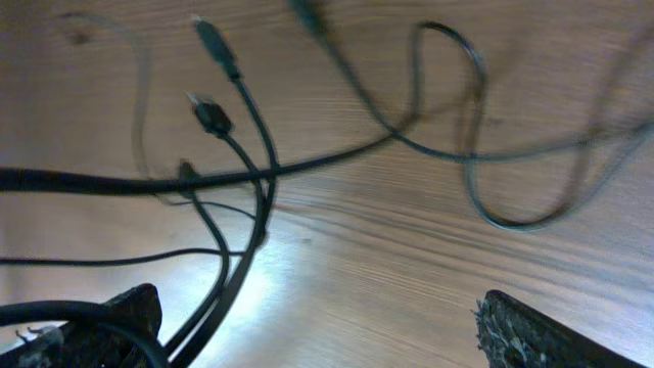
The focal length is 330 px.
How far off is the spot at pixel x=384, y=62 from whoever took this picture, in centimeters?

about 22.8 centimeters

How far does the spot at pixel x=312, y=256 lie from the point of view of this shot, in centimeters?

about 28.5 centimeters

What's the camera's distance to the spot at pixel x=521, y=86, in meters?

about 0.190 meters

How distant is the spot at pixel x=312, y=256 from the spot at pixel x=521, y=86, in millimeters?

about 196 millimeters

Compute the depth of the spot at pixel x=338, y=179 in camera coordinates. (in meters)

about 0.260 meters

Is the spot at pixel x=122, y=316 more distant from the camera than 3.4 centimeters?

yes

